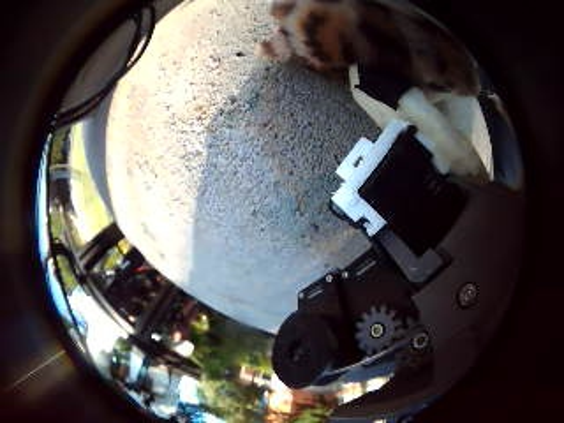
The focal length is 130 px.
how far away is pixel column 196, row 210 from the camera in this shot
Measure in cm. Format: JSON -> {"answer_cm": 10}
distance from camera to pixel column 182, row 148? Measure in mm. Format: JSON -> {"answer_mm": 77}
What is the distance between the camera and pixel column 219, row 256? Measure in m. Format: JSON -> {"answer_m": 0.12}
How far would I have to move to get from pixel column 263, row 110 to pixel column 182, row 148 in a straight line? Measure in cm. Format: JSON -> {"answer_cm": 6}
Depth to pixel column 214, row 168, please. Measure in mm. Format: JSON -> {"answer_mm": 81}
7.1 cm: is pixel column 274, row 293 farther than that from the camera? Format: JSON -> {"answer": true}
